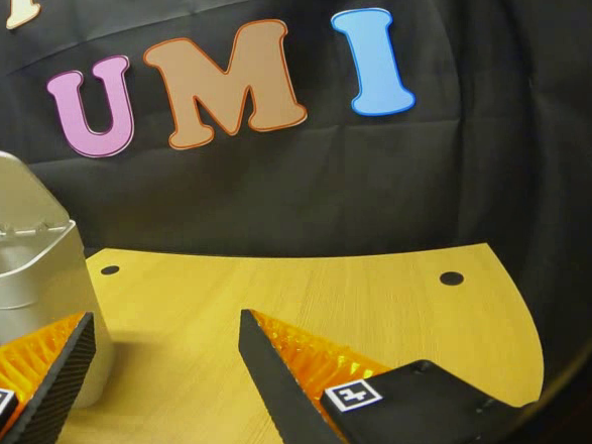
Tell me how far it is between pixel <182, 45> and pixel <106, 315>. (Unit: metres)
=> 0.740
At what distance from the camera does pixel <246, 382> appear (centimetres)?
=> 42.8
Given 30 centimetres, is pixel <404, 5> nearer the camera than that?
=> no
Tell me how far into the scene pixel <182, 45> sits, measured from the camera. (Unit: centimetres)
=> 68.3
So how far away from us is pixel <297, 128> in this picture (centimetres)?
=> 75.1
